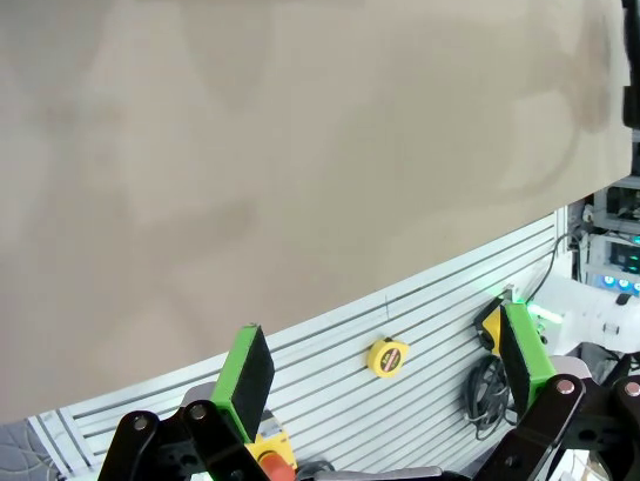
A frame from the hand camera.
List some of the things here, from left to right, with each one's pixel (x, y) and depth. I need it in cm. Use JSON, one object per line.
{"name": "yellow tape measure", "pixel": [386, 356], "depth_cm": 62.8}
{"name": "coiled black cable", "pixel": [486, 388], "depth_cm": 78.2}

